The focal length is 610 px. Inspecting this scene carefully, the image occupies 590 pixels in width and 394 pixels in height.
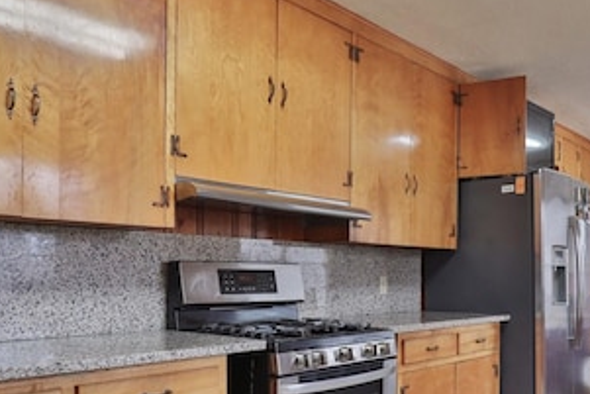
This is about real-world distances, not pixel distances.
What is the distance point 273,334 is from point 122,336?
22.3 inches

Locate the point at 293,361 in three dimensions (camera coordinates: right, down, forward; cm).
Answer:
(-1, 59, 212)

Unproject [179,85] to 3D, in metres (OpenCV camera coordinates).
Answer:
(-0.43, -0.40, 2.33)

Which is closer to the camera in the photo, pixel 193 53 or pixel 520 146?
pixel 193 53

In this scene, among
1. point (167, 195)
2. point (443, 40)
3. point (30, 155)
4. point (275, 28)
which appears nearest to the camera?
point (30, 155)

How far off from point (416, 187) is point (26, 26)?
221cm

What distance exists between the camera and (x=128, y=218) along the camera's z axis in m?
2.10

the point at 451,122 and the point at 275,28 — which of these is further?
the point at 451,122

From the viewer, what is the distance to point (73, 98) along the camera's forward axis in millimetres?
2007

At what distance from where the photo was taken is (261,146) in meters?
2.64

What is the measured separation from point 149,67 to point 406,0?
137 cm

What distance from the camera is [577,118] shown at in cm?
512

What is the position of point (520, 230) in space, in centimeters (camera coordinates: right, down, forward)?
(130, 20, 354)

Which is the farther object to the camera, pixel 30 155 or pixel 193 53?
pixel 193 53

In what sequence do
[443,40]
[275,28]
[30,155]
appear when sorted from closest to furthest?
[30,155] < [275,28] < [443,40]

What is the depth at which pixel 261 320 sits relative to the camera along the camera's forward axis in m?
2.78

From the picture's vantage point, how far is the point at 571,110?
4892 millimetres

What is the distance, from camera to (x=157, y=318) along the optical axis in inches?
97.6

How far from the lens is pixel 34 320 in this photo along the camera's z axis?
2.10m

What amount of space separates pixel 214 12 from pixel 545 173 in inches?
84.1

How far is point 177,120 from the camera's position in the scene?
231 cm

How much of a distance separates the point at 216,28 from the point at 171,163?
60 cm

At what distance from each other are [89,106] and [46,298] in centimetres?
69
